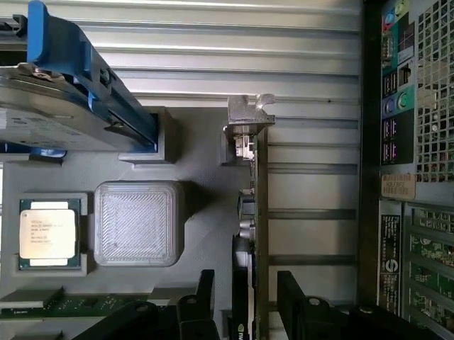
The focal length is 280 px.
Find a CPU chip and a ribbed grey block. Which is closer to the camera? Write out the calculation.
CPU chip: at (49, 232), depth: about 21.2 cm
Ribbed grey block: at (138, 223), depth: about 8.9 cm
Compare the depths: 8.9 < 21.2
Closer: ribbed grey block
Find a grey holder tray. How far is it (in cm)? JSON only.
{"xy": [199, 234], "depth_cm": 23.2}
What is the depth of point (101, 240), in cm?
9.0
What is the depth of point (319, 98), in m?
0.24
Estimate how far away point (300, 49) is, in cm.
24.4
